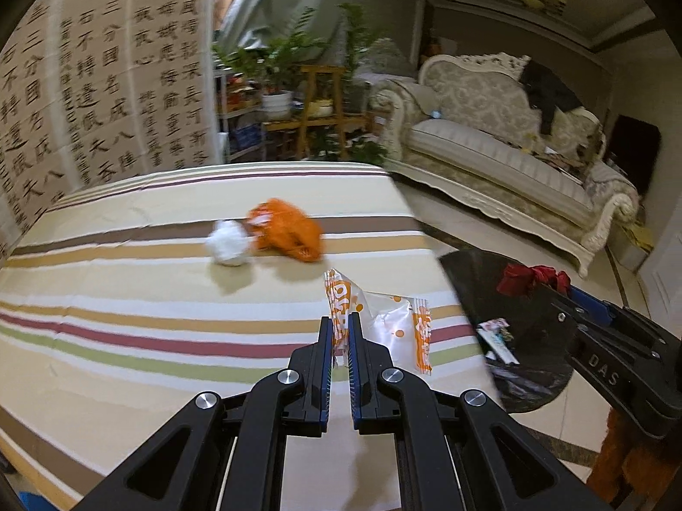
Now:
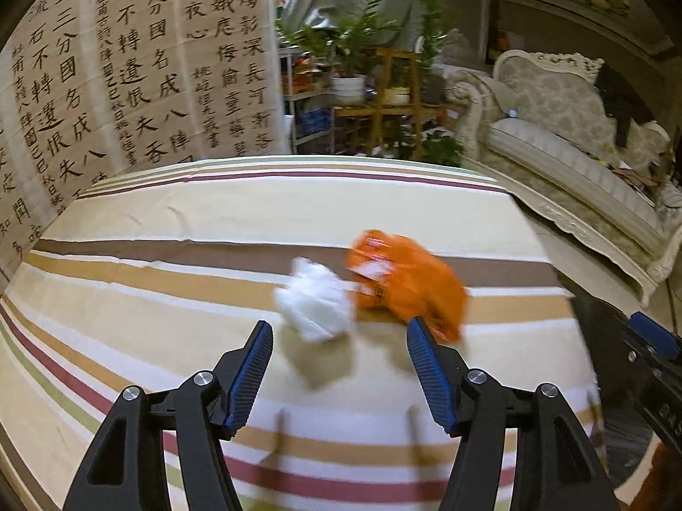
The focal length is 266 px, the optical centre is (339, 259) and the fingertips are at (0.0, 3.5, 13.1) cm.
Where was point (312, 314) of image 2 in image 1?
[224, 245]
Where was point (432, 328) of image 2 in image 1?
[298, 250]
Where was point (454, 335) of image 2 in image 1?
[315, 256]
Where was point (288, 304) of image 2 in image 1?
[211, 242]
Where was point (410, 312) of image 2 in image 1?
[282, 241]
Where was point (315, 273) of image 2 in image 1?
[227, 225]
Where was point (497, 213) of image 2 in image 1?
[371, 188]
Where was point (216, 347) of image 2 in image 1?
[171, 281]
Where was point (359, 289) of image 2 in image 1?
[257, 239]
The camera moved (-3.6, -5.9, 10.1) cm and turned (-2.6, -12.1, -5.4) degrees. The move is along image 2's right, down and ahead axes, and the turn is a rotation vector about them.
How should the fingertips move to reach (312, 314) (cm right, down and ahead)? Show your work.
In image 1: (224, 245)
Lens distortion: small
Corrected for the turn = (224, 245) rotated by (2.6, 12.1, 5.4) degrees = (288, 227)
Disparity in y = 227 - 314 = -87 px
Pixels from centre = 227 - 259 = -32 px
Depth = (focal length · move down - pixels from centre · move ahead) / disparity = (266 · (-5.9) - (-32) · 10.1) / (-87) = (-1569.4 - (-323.2)) / (-87) = -1246.2 / (-87) = 14.3 cm
Right of the camera = (x - centre x) · depth / focal length = (312 - 339) · 14.3 / 266 = -1.5 cm
Down from the camera = (y - centre y) · depth / focal length = (314 - 259) · 14.3 / 266 = 3.0 cm
From the fingertips = (right, down, depth) - fingertips = (-1.5, 3.0, 14.3) - (0.0, 3.5, 13.1) = (-1.5, -0.5, 1.2) cm
Between the fingers? maybe
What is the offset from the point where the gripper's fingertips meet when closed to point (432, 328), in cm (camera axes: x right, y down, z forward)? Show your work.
In image 1: (298, 250)
Lens distortion: small
Corrected for the turn = (298, 250) rotated by (2.6, 12.1, 5.4) degrees = (356, 237)
Disparity in y = 237 - 328 = -91 px
Pixels from centre = 237 - 259 = -22 px
Depth = (focal length · move down - pixels from centre · move ahead) / disparity = (266 · (-5.9) - (-22) · 10.1) / (-91) = (-1569.4 - (-222.2)) / (-91) = -1347.2 / (-91) = 14.8 cm
Right of the camera ≈ 5.6 cm
Down from the camera ≈ 4.2 cm
From the fingertips = (right, down, depth) - fingertips = (5.6, 4.2, 14.8) - (0.0, 3.5, 13.1) = (5.6, 0.7, 1.7) cm
Between the fingers? no
